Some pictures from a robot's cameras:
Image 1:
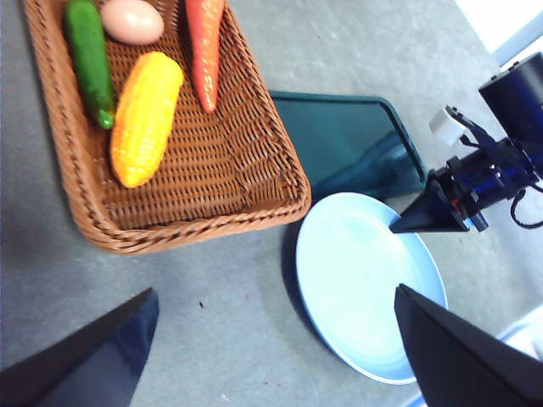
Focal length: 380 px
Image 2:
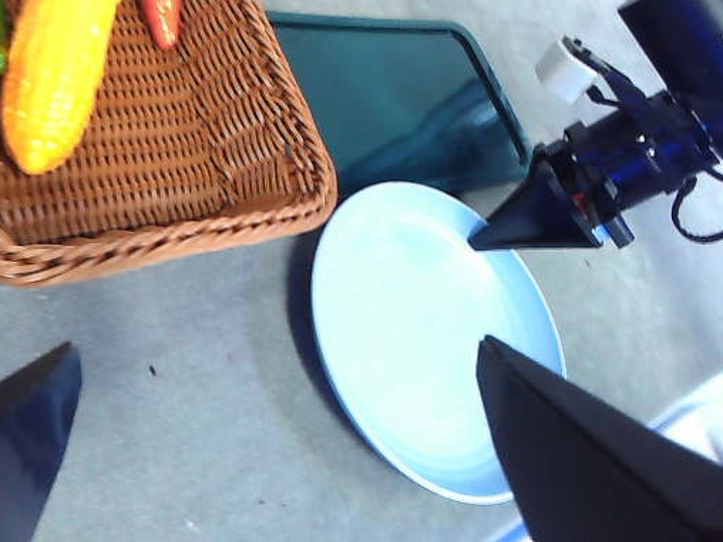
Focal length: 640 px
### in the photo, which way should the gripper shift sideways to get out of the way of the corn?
Right.

